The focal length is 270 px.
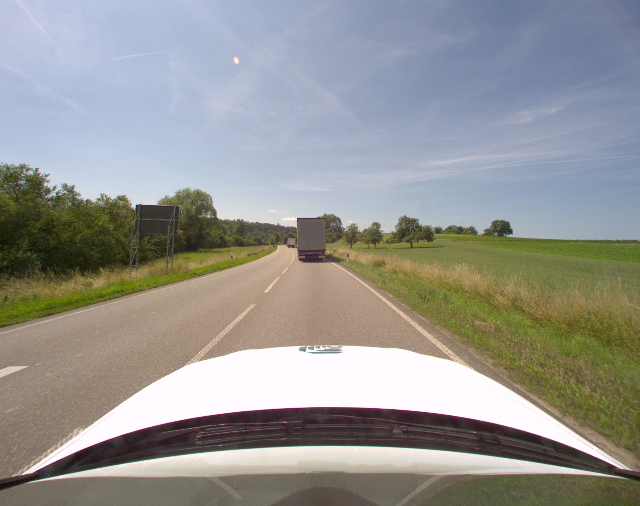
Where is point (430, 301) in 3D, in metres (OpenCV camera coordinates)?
(2.81, 1.21, 6.91)

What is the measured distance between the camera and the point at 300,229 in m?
23.5

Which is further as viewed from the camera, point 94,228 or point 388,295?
point 94,228

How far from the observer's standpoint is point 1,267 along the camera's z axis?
11825 mm

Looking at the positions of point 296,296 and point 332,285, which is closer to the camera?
point 296,296

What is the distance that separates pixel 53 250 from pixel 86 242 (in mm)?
2330

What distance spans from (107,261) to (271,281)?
18.7 meters

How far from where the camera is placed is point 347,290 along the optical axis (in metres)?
9.06

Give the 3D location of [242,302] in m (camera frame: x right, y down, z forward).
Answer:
(-2.11, 1.32, 7.41)

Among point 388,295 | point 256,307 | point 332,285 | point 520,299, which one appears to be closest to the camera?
point 520,299

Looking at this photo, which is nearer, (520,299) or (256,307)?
(520,299)

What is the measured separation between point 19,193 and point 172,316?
70.8 ft

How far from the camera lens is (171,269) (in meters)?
14.5

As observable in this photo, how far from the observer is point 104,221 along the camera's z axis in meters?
16.9

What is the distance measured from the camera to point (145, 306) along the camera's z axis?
7017 mm

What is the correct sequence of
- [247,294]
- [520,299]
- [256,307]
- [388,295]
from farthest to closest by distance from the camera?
[247,294] → [388,295] → [256,307] → [520,299]

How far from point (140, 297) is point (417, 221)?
58494mm

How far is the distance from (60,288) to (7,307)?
2779 millimetres

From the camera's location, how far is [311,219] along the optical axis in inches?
931

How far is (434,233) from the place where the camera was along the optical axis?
5668cm

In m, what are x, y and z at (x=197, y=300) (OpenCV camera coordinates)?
(-3.50, 1.33, 7.69)

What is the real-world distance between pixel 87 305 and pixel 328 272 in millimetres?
10334

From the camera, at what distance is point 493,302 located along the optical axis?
244 inches
